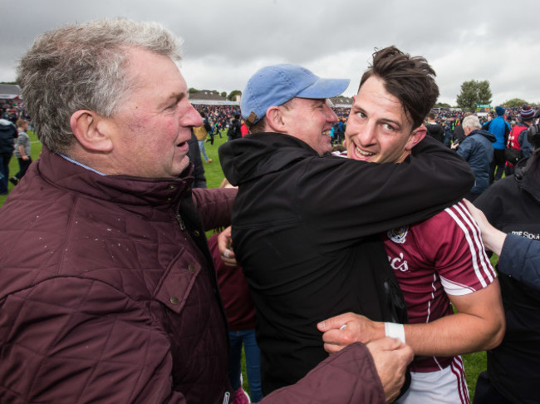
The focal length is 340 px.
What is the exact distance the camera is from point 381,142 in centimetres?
204

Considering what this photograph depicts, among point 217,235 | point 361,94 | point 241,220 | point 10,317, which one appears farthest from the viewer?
point 217,235

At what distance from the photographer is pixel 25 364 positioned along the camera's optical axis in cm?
92

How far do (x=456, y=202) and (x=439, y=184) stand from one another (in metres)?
0.18

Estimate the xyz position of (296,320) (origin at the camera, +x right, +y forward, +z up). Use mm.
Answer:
(123, 1600, -559)

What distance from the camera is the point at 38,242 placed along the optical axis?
109 centimetres

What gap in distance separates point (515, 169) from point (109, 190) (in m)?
2.53

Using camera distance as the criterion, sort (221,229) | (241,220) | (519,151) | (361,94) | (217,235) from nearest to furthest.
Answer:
(241,220), (361,94), (217,235), (221,229), (519,151)

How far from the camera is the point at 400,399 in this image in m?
2.03

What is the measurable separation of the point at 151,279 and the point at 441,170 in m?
1.27

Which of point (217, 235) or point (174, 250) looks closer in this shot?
point (174, 250)

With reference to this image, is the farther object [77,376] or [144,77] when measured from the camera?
[144,77]

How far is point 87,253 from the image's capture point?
3.66 feet

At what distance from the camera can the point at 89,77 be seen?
1325mm

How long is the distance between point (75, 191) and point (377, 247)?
1342 millimetres

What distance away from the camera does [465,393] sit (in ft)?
6.59

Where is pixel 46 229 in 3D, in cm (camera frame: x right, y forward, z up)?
(-74, 113, -9)

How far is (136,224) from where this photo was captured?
1.36 m

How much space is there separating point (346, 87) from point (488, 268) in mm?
1366

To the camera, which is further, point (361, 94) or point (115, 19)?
point (361, 94)

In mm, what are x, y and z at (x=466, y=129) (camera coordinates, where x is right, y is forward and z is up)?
(5430, 9367, 2009)

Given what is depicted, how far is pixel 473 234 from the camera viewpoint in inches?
60.5

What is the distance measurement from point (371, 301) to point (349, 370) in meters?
0.40
